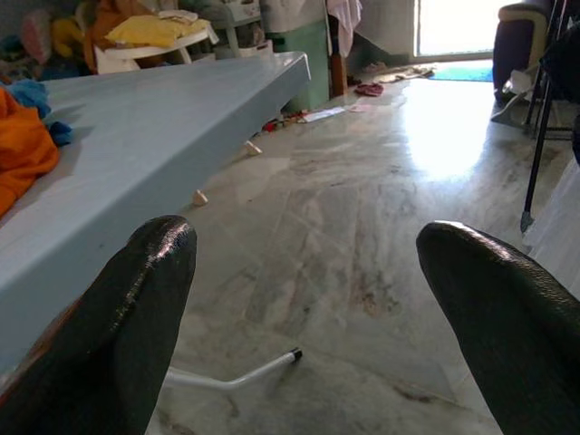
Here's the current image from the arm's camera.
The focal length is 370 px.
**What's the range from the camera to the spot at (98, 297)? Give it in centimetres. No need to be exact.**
6 cm.

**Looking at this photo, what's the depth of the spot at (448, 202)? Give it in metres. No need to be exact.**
About 1.42 m.

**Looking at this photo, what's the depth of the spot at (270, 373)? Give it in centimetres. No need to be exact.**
I'd say 93 cm.

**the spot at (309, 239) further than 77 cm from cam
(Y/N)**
Y.

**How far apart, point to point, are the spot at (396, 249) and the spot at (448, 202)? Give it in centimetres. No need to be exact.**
About 35 cm.

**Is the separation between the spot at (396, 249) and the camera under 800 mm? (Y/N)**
N.

